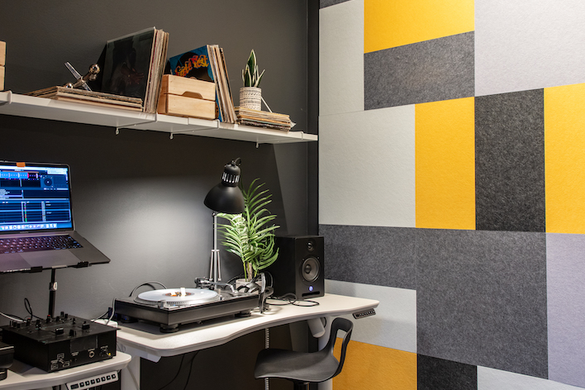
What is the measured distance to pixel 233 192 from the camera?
1.98 metres

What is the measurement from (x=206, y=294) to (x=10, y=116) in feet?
2.93

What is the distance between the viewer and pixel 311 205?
114 inches

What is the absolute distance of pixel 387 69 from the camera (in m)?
2.58

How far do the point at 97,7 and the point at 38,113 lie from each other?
53 cm

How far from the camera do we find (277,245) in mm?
2423

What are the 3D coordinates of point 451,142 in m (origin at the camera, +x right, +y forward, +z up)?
(0.71, 2.36, 0.24)

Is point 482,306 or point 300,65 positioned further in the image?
point 300,65

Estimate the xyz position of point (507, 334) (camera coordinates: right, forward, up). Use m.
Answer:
(0.89, 2.18, -0.57)

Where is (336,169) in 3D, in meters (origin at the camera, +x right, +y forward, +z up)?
(0.23, 2.76, 0.13)

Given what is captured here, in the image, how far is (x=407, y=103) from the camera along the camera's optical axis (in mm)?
2498

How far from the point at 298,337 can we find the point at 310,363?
2.47ft

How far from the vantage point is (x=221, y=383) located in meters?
2.43

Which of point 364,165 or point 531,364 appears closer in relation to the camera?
point 531,364

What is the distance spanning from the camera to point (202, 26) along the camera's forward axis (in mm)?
2367

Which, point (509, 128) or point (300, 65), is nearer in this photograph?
point (509, 128)

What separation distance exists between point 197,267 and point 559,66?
172cm

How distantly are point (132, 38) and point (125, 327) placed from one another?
1024 mm

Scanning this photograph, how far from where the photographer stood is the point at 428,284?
7.93 ft

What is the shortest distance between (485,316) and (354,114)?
1142mm

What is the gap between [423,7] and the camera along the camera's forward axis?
8.07ft
